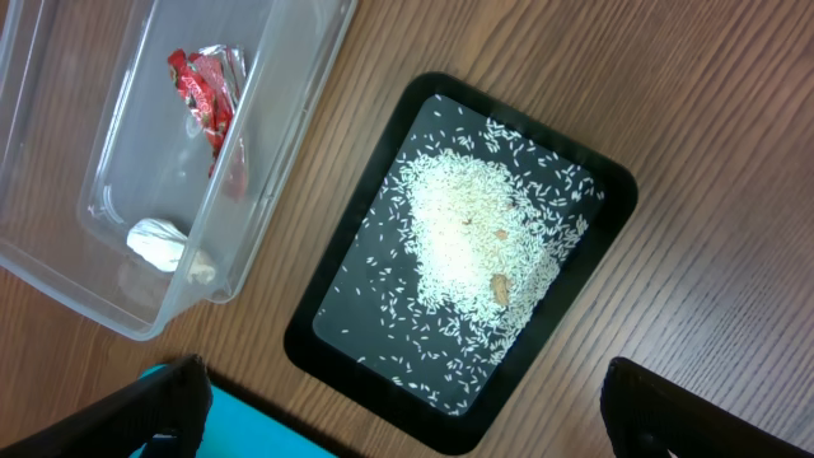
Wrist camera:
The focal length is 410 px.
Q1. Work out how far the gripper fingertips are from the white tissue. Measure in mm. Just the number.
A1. 360

